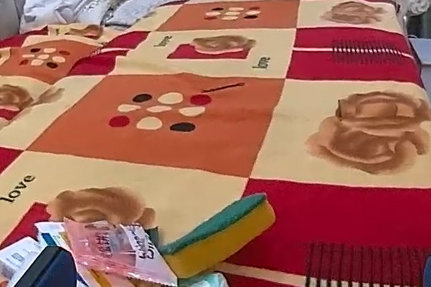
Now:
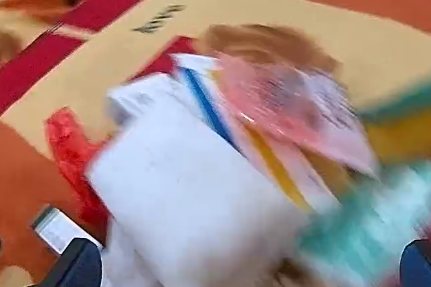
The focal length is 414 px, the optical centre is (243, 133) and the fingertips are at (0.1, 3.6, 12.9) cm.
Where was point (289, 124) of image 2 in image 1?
[114, 263]
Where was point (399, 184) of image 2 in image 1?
out of view
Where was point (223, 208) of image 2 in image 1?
out of view
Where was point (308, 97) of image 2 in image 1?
[127, 243]
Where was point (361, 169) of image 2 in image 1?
[167, 284]
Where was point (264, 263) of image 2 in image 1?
out of view
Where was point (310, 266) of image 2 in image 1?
out of view
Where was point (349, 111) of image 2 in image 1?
[155, 249]
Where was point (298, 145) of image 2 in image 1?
[122, 275]
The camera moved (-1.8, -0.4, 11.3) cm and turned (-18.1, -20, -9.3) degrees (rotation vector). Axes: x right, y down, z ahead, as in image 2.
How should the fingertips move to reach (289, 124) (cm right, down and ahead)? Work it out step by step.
Match in image 1: (114, 263)
Lens distortion: too large to triangulate
Depth by eye ≈ 19.5 cm
Right of the camera = (x − centre x) × depth / focal length = (289 − 243) × 19.5 / 414 = 2.2 cm
Down from the camera = (y − centre y) × depth / focal length = (124 − 133) × 19.5 / 414 = -0.4 cm
Offset = (right, down, depth) − fingertips = (2.2, -0.4, 19.5) − (0.1, 3.6, 12.9) = (2.1, -4.0, 6.6) cm
Between the fingers? no
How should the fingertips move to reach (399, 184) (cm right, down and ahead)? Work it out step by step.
Match in image 1: out of view, so can't triangulate
Depth by eye ≈ 19.0 cm
Right of the camera ≈ 7.5 cm
Down from the camera ≈ 2.5 cm
Offset = (right, down, depth) − fingertips = (7.5, 2.5, 19.0) − (0.1, 3.6, 12.9) = (7.4, -1.1, 6.1) cm
Between the fingers? no
